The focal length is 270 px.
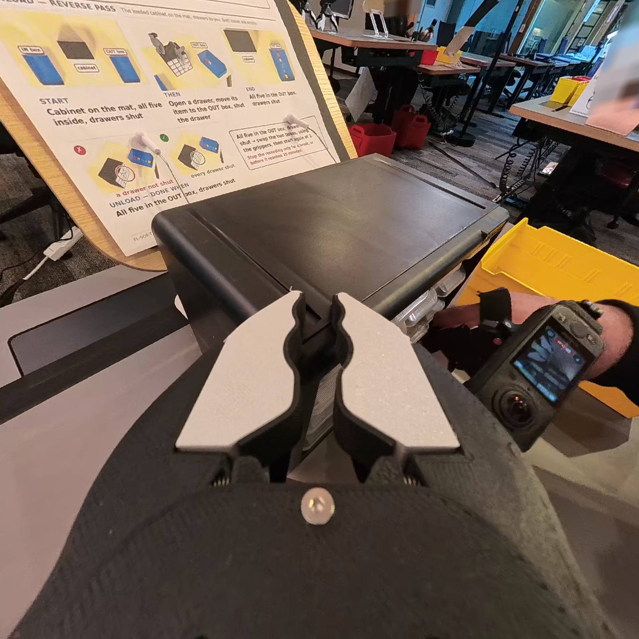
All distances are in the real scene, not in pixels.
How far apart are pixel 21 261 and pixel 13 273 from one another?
8.9 cm

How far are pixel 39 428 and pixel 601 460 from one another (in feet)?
2.10

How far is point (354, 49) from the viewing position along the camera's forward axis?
1.92 m

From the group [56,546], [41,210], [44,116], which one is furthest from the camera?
[41,210]

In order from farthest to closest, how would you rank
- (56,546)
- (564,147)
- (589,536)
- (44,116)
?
(564,147) > (589,536) > (56,546) > (44,116)

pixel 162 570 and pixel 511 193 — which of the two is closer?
pixel 162 570

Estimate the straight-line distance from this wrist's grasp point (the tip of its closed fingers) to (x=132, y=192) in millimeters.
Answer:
192

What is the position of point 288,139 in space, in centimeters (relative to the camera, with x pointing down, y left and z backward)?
(-20.9, 3.6, -31.1)

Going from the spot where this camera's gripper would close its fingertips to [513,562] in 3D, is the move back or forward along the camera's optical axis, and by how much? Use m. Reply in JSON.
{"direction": "back", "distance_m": 0.100}

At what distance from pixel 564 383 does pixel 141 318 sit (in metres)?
0.46

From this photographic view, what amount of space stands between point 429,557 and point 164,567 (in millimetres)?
42

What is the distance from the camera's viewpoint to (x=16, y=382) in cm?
30.8

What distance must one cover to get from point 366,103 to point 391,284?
12.369 ft

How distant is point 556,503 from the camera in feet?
0.95

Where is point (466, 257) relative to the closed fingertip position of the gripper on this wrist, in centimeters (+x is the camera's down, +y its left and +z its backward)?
(-3.9, -11.6, -7.0)

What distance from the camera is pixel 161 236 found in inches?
7.18

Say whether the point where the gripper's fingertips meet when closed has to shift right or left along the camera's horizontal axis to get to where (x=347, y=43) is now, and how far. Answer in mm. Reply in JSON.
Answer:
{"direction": "right", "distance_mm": 175}

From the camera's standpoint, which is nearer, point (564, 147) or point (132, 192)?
point (132, 192)

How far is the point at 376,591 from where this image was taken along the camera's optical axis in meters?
0.04

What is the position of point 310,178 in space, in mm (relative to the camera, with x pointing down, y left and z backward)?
(-126, 8, -240)

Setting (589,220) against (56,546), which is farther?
(589,220)

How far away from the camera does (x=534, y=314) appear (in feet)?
0.64

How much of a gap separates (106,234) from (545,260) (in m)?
0.66

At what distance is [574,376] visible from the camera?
165 millimetres

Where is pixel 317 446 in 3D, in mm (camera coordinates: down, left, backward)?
(142, 2, -301)

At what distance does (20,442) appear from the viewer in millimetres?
271

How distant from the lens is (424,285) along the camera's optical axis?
0.575 feet
